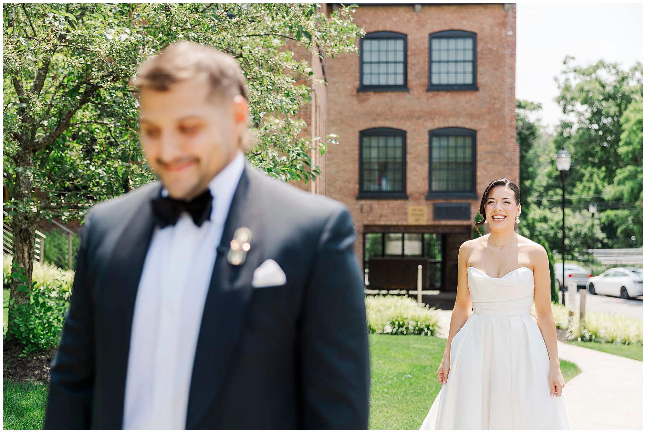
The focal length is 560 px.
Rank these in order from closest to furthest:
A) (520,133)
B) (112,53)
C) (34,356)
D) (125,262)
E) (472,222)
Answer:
(125,262) → (112,53) → (34,356) → (472,222) → (520,133)

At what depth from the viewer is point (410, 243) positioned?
2505cm

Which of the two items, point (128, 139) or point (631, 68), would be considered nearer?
point (128, 139)

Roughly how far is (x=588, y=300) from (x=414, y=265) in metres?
8.99

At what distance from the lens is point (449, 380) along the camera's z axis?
457cm

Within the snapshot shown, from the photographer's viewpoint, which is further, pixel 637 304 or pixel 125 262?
pixel 637 304

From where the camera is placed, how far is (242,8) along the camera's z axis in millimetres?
6812

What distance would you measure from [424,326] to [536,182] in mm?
38555

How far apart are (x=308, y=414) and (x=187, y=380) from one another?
0.35 m

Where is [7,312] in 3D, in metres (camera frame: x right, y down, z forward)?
(-4.38, 1.33, 7.81)

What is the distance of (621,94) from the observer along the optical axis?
35562mm

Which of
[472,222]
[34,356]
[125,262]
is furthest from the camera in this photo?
[472,222]

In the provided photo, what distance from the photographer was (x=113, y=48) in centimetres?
620

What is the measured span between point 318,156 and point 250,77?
37.9ft

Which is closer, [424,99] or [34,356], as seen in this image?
[34,356]

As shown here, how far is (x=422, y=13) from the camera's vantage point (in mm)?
21891

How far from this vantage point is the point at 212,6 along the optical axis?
6.63 meters

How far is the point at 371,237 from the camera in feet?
83.0

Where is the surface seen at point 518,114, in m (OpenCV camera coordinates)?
(12.73, -6.66, 36.62)

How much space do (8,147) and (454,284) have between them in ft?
70.3

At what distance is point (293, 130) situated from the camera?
756 centimetres

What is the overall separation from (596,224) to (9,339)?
41.0 m

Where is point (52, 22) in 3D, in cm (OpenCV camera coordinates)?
(-307, -220, 638)
